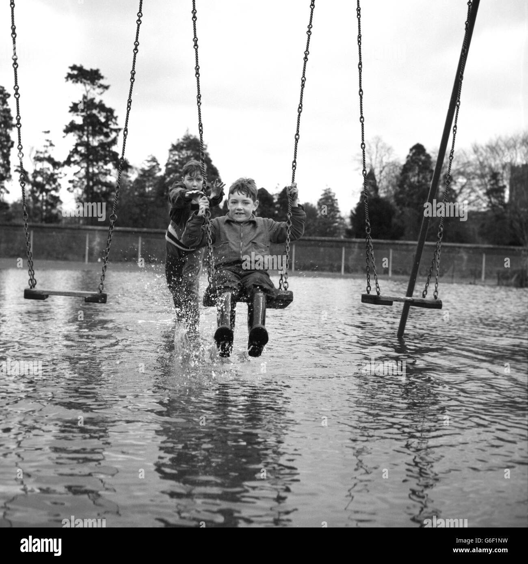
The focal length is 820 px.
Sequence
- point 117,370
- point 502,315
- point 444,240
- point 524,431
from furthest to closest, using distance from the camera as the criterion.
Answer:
point 444,240 → point 502,315 → point 117,370 → point 524,431

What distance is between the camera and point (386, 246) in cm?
5141

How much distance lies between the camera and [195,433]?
17.3 ft

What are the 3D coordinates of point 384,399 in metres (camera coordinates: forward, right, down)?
(6.67, 0.98, 0.96)

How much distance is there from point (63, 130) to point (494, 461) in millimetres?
53609

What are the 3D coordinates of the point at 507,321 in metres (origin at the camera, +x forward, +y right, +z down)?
(16.58, 4.94, 0.79)

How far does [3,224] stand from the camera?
48.5m

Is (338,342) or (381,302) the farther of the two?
(338,342)

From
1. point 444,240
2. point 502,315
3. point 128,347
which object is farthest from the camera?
point 444,240

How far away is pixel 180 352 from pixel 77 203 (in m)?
49.4

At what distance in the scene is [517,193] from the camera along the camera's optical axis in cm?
5225

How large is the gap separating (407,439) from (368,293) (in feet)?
11.9

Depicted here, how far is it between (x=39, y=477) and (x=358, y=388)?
3503mm

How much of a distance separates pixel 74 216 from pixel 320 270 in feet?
69.2

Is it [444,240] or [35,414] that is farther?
[444,240]

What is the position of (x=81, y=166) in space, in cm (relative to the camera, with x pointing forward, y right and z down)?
(5606, -1255, -792)

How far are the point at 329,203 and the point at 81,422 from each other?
2435 inches

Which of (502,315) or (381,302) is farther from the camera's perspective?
(502,315)

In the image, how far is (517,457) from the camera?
16.1ft

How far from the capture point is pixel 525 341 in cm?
1231

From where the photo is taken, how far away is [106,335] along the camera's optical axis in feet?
34.9

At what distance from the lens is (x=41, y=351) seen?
8992 millimetres
